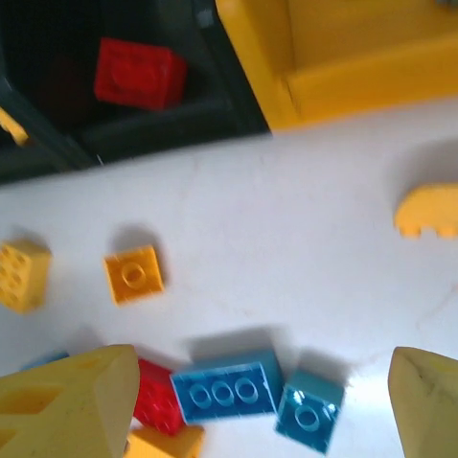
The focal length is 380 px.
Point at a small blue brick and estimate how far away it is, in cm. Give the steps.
Pixel: (240, 385)
Opposite edges: (176, 396), (281, 380)
Size in pixels = sqrt((281 - 176)^2 + (396 - 380)^2) = 106 px
Physical size ≈ 6.7 cm
Distance = focal length * physical size / size in pixels = 380 * 6.7 / 106 = 24.0 cm
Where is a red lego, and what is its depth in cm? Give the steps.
Pixel: (140, 76)
Opposite edges: (97, 68), (184, 82)
Size in pixels = sqrt((184 - 97)^2 + (82 - 68)^2) = 88 px
Physical size ≈ 5.2 cm
Distance = focal length * physical size / size in pixels = 380 * 5.2 / 88 = 22.5 cm
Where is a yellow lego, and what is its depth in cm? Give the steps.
Pixel: (23, 261)
Opposite edges: (15, 311), (26, 240)
Size in pixels = sqrt((26 - 15)^2 + (311 - 240)^2) = 72 px
Physical size ≈ 5.4 cm
Distance = focal length * physical size / size in pixels = 380 * 5.4 / 72 = 28.5 cm
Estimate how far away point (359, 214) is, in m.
0.207
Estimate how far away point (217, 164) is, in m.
0.232
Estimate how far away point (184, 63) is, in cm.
21.9
